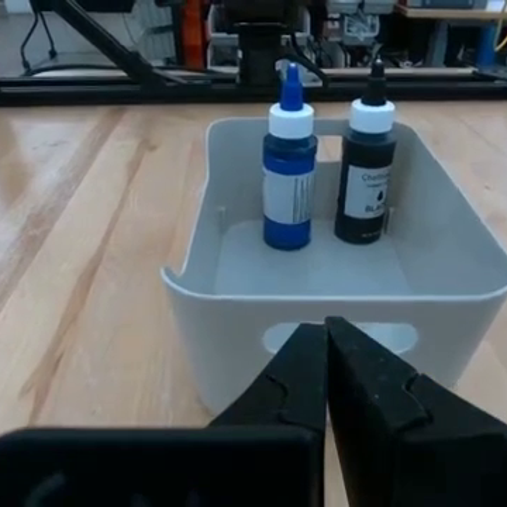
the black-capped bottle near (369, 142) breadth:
3.2 cm
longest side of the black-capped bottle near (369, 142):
11.9 cm
